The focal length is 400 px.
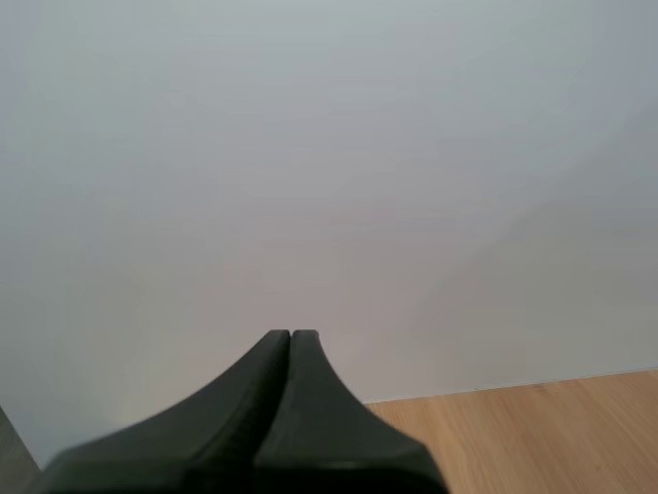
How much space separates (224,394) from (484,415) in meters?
0.457

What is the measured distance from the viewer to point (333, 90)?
1.183 feet

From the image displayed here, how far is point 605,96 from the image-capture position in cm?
36.7

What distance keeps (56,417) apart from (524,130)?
0.641 meters

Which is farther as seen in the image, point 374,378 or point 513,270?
point 374,378

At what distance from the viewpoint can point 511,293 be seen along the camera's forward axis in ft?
1.457

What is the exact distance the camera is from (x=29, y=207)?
396 mm

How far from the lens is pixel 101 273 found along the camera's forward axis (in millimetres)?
427

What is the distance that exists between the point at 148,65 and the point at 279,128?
0.410 ft

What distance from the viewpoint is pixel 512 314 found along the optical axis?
0.454 meters

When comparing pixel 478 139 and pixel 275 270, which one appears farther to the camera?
pixel 275 270

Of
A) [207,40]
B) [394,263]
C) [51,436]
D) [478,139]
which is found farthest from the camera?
[51,436]

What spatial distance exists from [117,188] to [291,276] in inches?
7.62

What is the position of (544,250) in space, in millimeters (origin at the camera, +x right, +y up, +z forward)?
(222, -5, 425)

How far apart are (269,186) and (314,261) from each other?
92mm

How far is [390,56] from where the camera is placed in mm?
351

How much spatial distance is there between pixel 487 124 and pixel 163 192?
31.9 cm

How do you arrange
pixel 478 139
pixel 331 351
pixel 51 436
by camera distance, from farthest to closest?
pixel 51 436 > pixel 331 351 > pixel 478 139

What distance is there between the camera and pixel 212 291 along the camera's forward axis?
43.8 centimetres

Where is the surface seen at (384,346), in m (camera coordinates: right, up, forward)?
(0.056, -0.118, 0.469)

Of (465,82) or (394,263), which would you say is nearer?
(465,82)

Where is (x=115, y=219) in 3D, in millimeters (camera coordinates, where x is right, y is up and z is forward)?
(-224, 27, 404)

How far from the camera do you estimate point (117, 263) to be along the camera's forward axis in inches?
16.64
